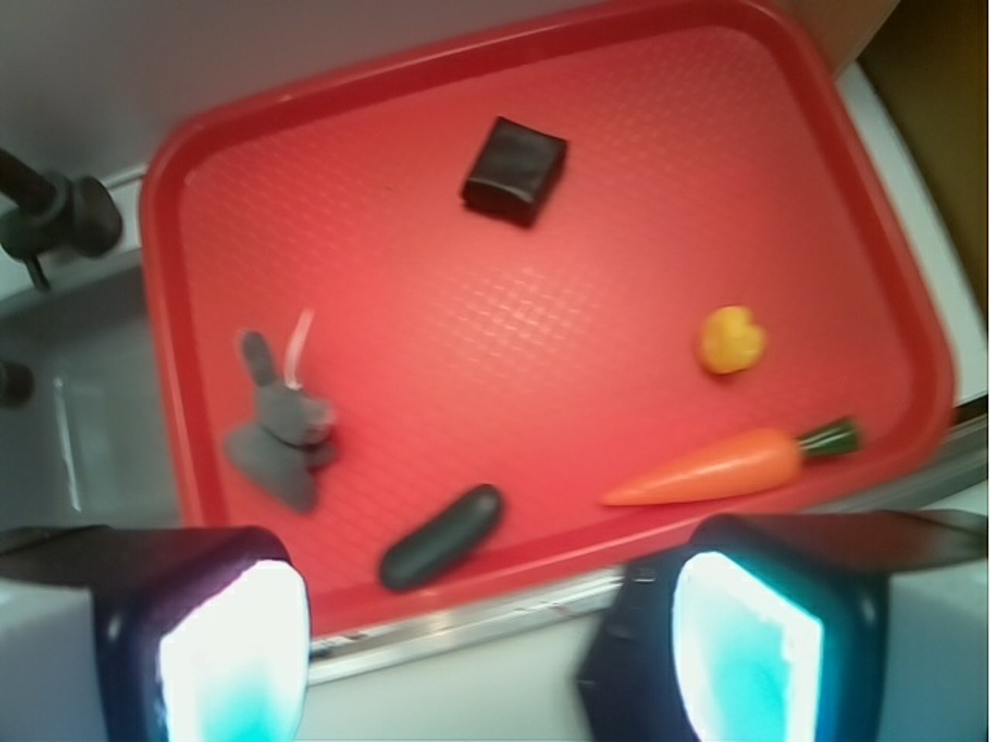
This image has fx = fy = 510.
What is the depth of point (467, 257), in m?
0.28
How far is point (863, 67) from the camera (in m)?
0.29
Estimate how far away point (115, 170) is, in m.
0.31
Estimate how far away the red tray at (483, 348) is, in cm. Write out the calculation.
Real span: about 41.1 cm
Edges: (166, 401), (889, 206)
Apparent span = sqrt((889 - 166)^2 + (401 - 206)^2) = 749 px
Distance = focal length * real span / apparent span = 510 * 41.1 / 749 = 28.0 cm
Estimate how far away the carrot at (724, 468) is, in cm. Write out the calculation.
Real span: about 13.5 cm
Edges: (602, 502), (857, 433)
Apparent span = sqrt((857 - 602)^2 + (502 - 433)^2) = 264 px
Distance = focal length * real span / apparent span = 510 * 13.5 / 264 = 26.1 cm
